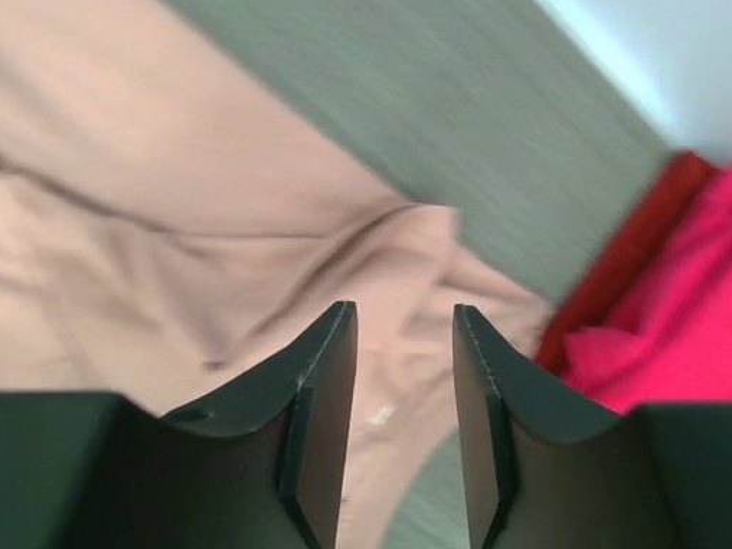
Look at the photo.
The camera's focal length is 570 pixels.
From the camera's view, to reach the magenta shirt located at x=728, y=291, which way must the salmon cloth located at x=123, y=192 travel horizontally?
Right.
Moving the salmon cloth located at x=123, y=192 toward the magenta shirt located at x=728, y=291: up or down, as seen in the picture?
Down.
